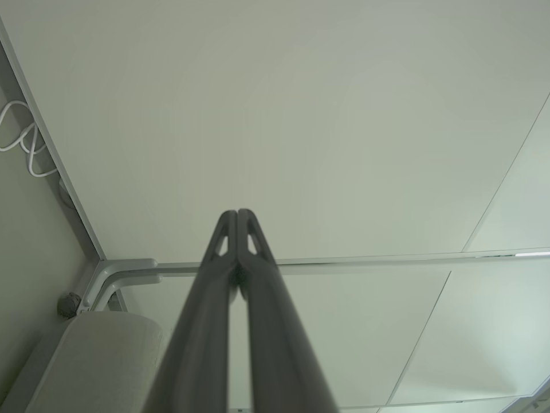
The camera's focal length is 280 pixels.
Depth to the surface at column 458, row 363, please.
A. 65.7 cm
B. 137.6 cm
B

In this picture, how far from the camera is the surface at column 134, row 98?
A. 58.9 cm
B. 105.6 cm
A

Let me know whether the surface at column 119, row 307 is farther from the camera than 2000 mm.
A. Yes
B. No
B

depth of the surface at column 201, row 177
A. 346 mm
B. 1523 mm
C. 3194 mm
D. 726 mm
D

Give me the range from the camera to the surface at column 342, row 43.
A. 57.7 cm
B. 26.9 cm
A

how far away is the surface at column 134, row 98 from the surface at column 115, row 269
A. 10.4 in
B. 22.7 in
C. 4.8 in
B

